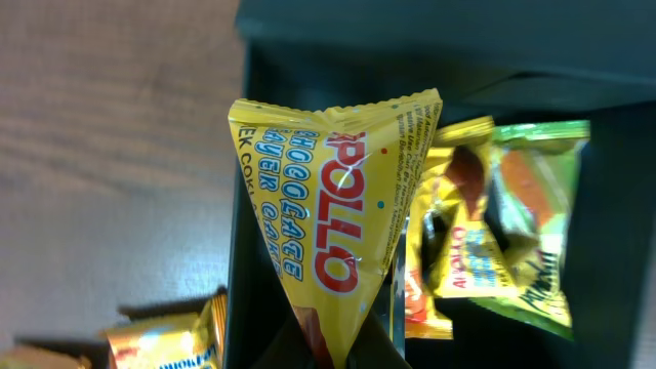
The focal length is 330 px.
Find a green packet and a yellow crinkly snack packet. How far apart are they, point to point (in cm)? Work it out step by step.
Green packet: pixel (538, 148), depth ≈ 19.8 cm
Yellow crinkly snack packet: pixel (469, 273), depth ≈ 18.7 cm
Gap in the image plane ≈ 8.5 cm
Depth gap = 19.8 - 18.7 = 1.1 cm
Distance = √(gap in the image plane² + depth gap²) = √(8.5² + 1.1²) = 8.6 cm
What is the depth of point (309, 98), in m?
0.207
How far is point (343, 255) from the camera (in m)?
0.068
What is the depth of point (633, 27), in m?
0.151
